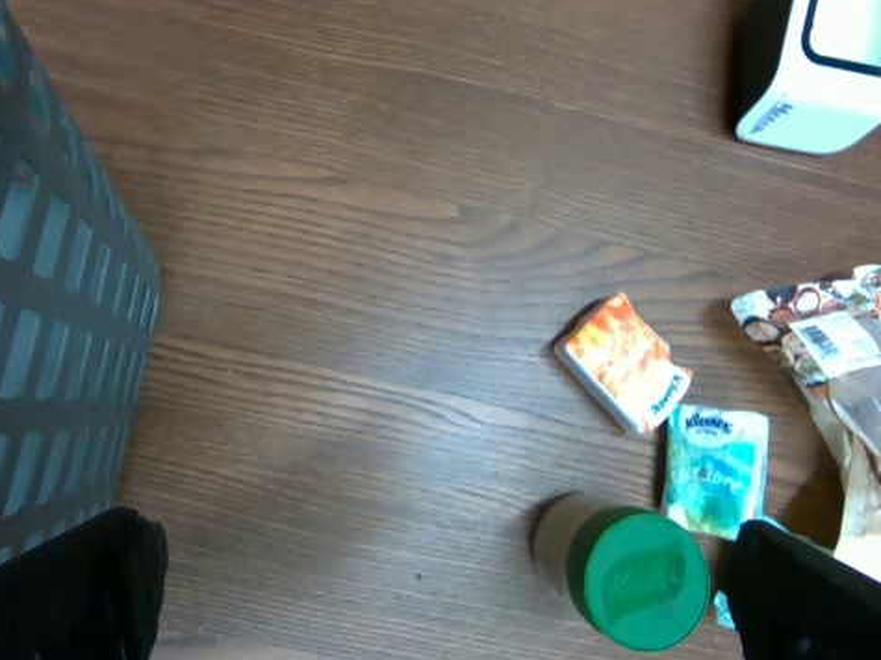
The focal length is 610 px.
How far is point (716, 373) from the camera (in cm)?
40.5
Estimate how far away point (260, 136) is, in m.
0.386
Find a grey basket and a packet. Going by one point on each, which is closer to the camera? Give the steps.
Grey basket: at (0, 275), depth ≈ 15.6 cm
Packet: at (718, 442), depth ≈ 36.0 cm
Comparison: 15.6 < 36.0
Closer: grey basket
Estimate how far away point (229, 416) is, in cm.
35.8
